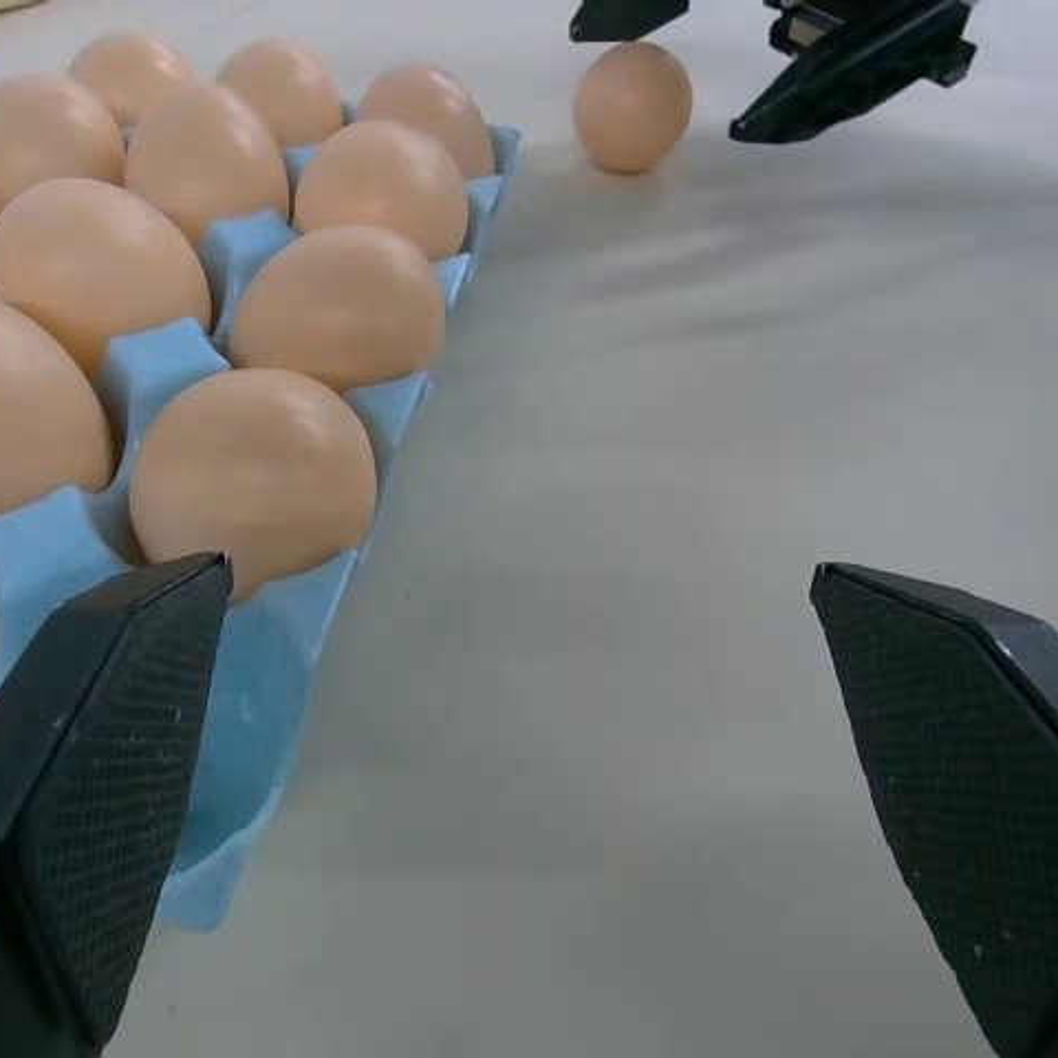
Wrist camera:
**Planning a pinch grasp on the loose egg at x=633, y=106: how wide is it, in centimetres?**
A grasp on the loose egg at x=633, y=106 requires a jaw opening of about 3.8 cm.

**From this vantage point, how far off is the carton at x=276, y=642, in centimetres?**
The carton at x=276, y=642 has a depth from the camera of 12.9 cm.

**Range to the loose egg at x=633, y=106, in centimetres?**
In this image, the depth of the loose egg at x=633, y=106 is roughly 27.9 cm.

